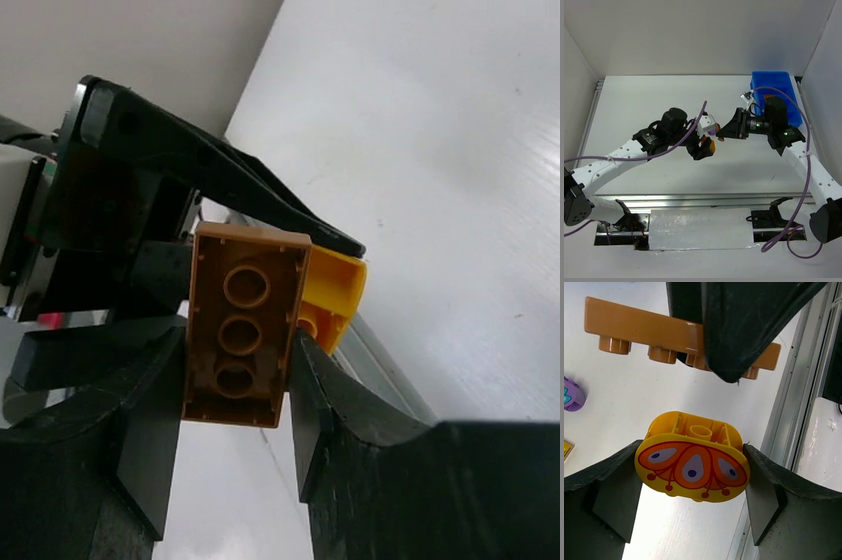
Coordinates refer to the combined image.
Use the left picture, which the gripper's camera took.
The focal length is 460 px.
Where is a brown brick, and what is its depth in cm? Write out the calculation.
Position in the image: (243, 315)
Edges: (189, 320), (292, 330)
Apparent span = sqrt((292 - 189)^2 + (330 - 320)^2) = 103 px
Physical span: about 3.0 cm
Depth = focal length * physical span / apparent span = 460 * 3.0 / 103 = 13.4 cm
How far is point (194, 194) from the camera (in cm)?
22.7
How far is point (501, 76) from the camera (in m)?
0.37
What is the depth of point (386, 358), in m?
0.44
